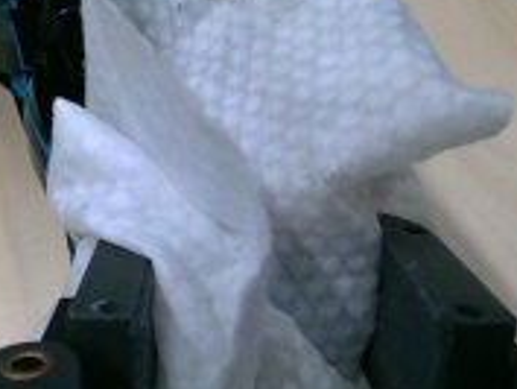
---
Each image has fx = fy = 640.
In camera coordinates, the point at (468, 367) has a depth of 7 centimetres.
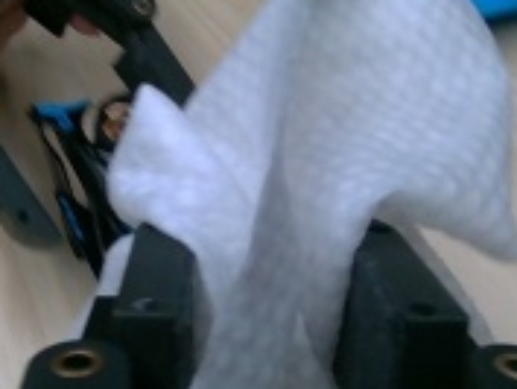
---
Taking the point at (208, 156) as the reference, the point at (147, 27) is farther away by 11 centimetres.
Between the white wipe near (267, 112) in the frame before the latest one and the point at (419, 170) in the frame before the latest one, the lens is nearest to the white wipe near (267, 112) in the frame before the latest one.
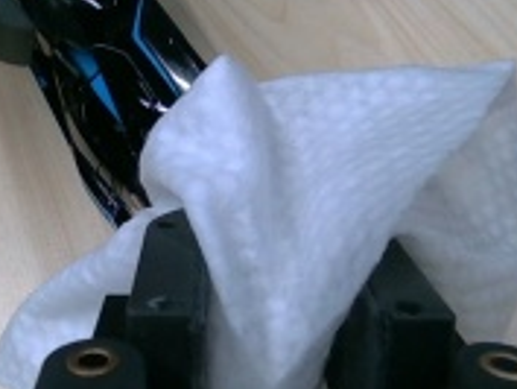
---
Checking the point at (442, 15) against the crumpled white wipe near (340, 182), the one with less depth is the crumpled white wipe near (340, 182).
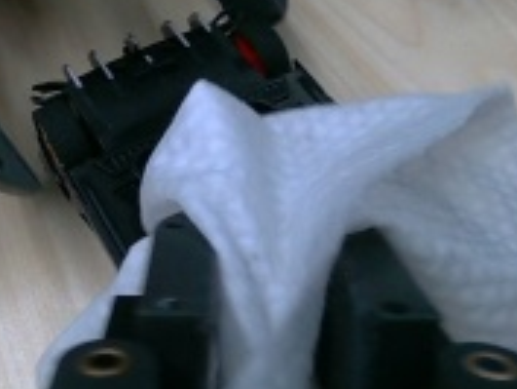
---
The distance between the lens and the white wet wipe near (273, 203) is 9 centimetres.
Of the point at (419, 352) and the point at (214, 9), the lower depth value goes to the point at (419, 352).
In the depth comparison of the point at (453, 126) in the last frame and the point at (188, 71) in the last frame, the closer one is the point at (453, 126) in the last frame.
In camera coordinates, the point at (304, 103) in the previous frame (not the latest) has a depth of 10 centimetres.
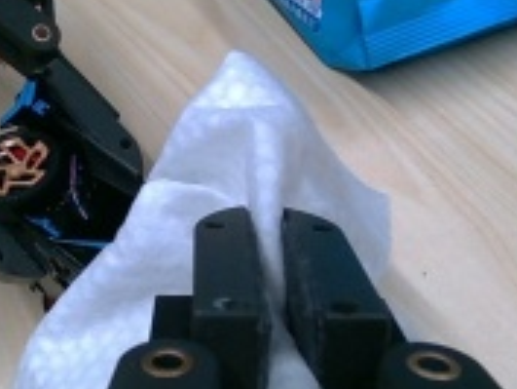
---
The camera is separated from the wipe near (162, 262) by 11 centimetres.
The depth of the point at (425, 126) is 23 centimetres.
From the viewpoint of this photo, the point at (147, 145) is 23 centimetres away.
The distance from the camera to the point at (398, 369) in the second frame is 7 centimetres.
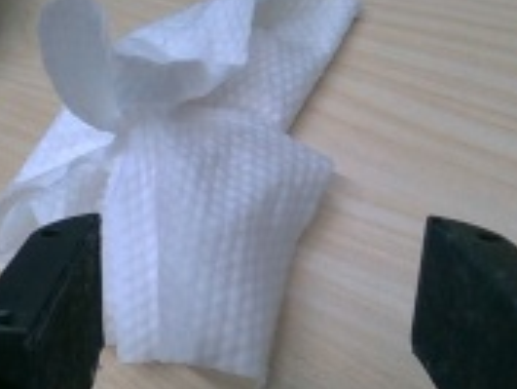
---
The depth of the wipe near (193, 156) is 16 centimetres.
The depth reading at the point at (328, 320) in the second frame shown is 9 centimetres.
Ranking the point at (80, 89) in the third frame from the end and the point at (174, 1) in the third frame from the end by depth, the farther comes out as the point at (174, 1) in the third frame from the end.
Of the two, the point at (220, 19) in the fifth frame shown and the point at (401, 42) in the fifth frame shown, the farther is the point at (220, 19) in the fifth frame shown.
